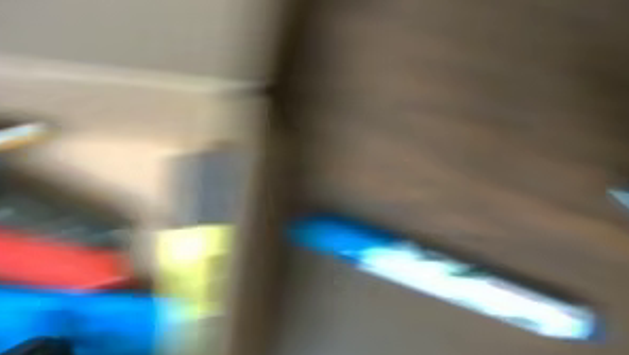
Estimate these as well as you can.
<question>depth of the blue pen at <445, 281>
Answer in m. Answer in JSON.</question>
<answer>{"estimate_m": 0.310}</answer>
<question>i need the depth for point <528, 26>
Answer in m. Answer in JSON.</question>
<answer>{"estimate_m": 0.338}</answer>
<question>Guess how far point <542, 322> is from the lens. Answer in m. Answer in JSON.</question>
<answer>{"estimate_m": 0.308}</answer>
